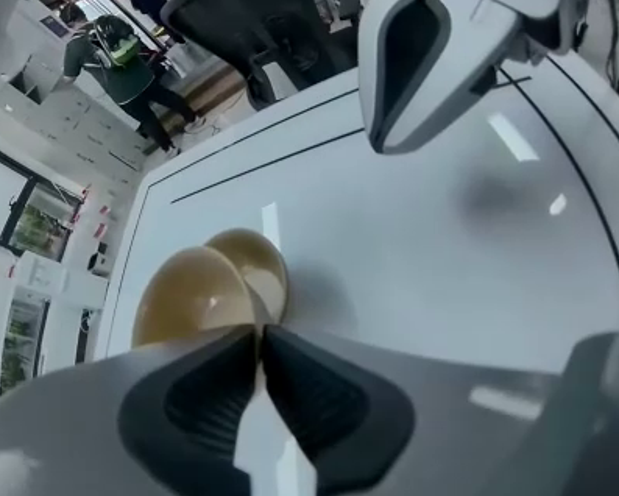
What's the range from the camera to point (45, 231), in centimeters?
About 159.6cm.
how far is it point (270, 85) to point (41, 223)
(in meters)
About 2.907m.
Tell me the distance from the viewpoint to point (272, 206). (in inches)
About 10.6in.
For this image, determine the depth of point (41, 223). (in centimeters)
Approximately 154.0cm.
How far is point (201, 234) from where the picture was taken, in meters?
Approximately 0.299m.
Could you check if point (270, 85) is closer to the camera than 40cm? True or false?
false
